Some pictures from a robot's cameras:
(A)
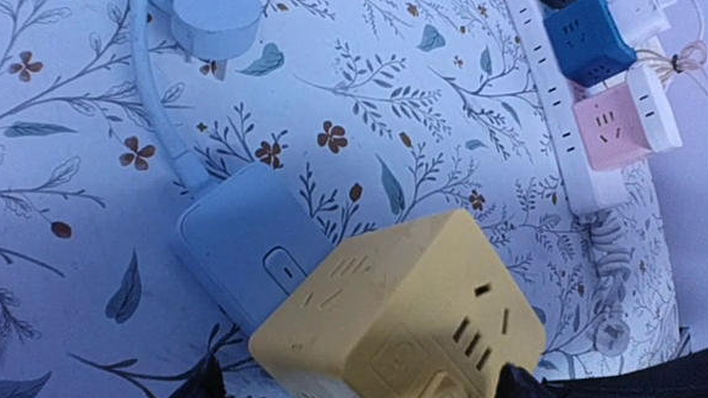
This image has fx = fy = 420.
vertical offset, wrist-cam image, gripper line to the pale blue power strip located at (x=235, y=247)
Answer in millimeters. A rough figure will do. up by 9
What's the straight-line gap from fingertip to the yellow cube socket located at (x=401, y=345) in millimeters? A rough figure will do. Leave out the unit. 19
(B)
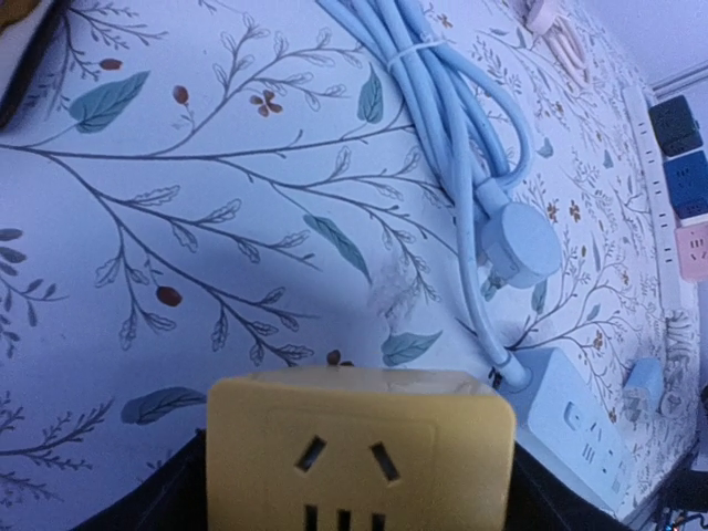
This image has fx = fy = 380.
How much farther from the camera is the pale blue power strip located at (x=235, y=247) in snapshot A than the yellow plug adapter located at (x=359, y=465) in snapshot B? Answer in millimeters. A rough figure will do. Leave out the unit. 74
